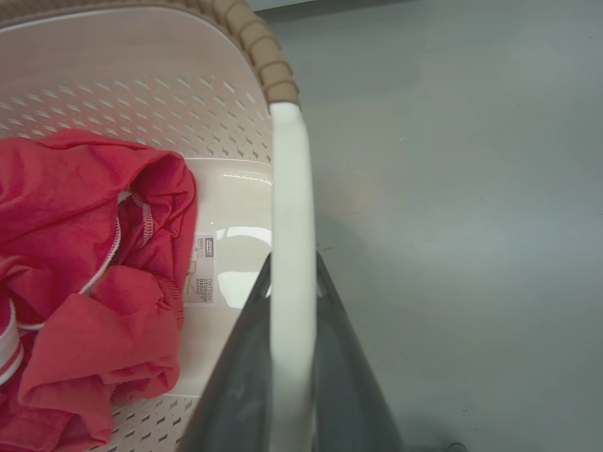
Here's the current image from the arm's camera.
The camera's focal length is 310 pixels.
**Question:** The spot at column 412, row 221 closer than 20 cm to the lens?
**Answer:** Nope

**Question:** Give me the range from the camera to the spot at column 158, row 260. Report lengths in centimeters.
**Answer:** 21.9 cm

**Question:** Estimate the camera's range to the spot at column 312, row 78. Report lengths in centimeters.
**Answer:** 39.3 cm

